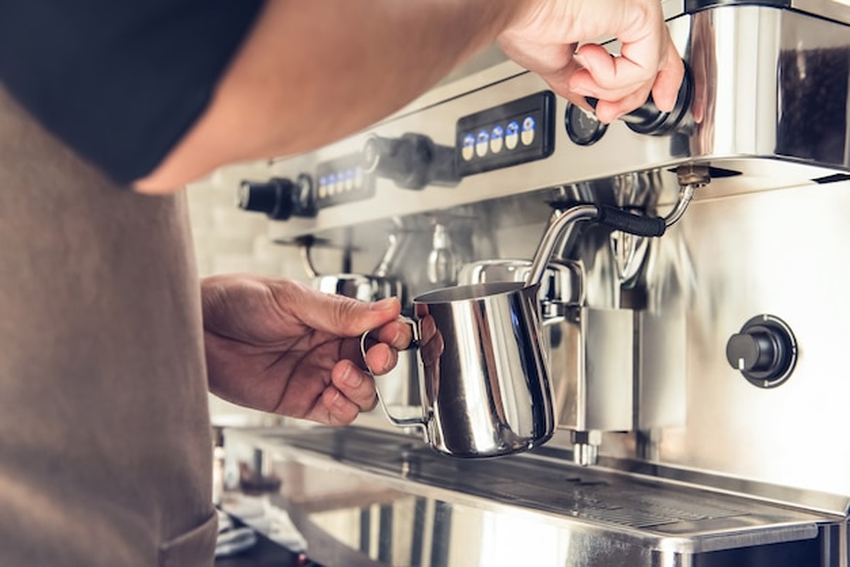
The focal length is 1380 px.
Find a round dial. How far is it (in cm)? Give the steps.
Pixel: (763, 352)
Opposite edges: (752, 318), (774, 387)
Size in the image = √((774 - 752)² + (387 - 318)²) = 72 px
Actual size ≈ 4.9 cm
Depth = focal length · actual size / size in the image = 1380 · 4.9 / 72 = 93.9 cm
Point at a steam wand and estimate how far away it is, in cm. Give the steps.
Pixel: (617, 219)
Opposite edges: (534, 254), (709, 179)
Size in the image = √((709 - 534)² + (254 - 179)²) = 190 px
Actual size ≈ 11.6 cm
Depth = focal length · actual size / size in the image = 1380 · 11.6 / 190 = 84.3 cm
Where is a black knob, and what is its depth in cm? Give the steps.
Pixel: (656, 115)
Opposite edges: (626, 125), (693, 98)
Size in the image = √((693 - 626)² + (125 - 98)²) = 72 px
Actual size ≈ 4.4 cm
Depth = focal length · actual size / size in the image = 1380 · 4.4 / 72 = 84.3 cm
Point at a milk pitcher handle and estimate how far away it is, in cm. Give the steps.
Pixel: (378, 388)
Opposite edges: (399, 318), (401, 426)
Size in the image = √((401 - 399)² + (426 - 318)²) = 108 px
Actual size ≈ 6.7 cm
Depth = focal length · actual size / size in the image = 1380 · 6.7 / 108 = 85.6 cm
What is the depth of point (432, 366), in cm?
82.6
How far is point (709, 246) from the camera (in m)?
0.993
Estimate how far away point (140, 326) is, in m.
0.720
